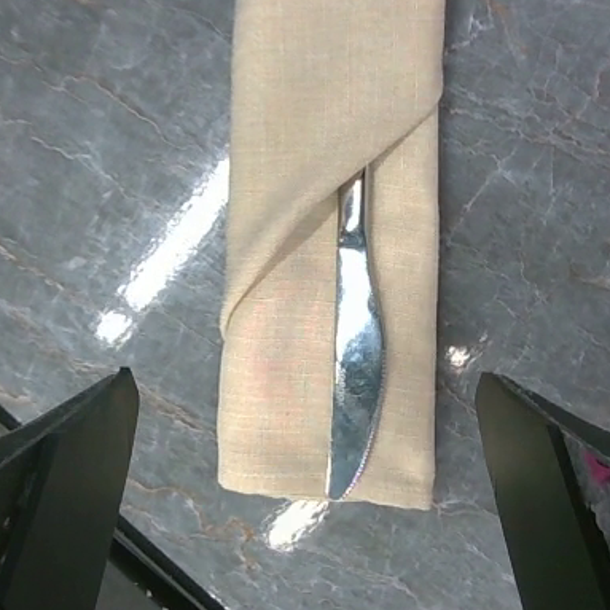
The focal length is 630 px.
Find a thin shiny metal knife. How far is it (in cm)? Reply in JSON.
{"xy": [357, 309], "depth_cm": 25.9}
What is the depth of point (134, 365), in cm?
30.2
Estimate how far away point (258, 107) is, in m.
0.249
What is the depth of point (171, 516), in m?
0.311
